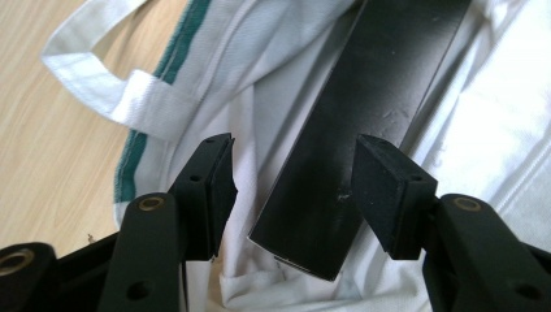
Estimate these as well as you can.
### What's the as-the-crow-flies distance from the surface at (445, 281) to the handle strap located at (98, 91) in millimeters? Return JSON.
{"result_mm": 156}

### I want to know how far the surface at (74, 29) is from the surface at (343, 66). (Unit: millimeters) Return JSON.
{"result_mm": 191}

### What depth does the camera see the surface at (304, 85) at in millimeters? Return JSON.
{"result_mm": 205}

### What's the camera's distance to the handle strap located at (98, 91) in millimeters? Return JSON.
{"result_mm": 135}

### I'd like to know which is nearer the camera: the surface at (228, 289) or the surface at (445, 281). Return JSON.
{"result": "surface at (445, 281)"}

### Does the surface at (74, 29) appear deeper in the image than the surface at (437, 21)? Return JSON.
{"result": true}

